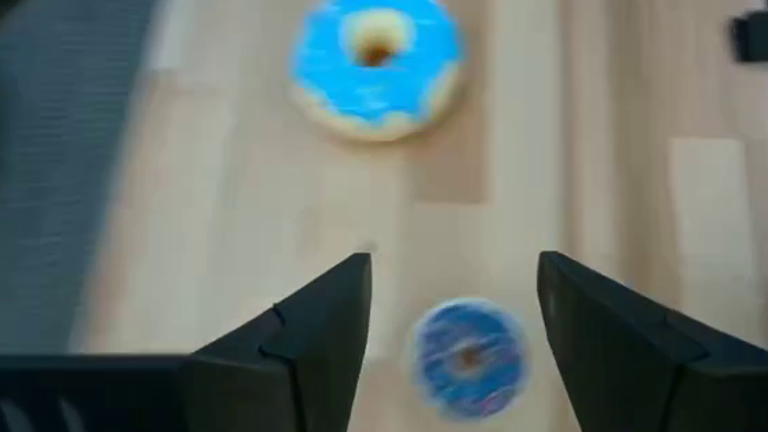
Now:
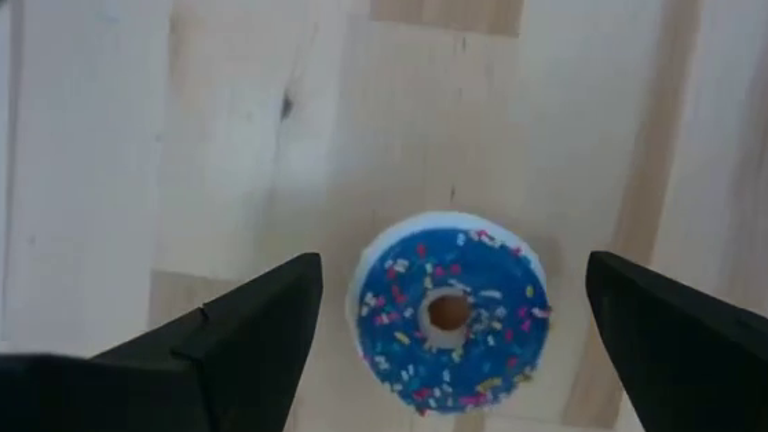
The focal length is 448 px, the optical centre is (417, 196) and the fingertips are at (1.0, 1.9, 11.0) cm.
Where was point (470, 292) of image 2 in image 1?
[480, 342]
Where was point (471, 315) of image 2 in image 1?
[483, 355]
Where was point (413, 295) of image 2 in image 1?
[449, 346]
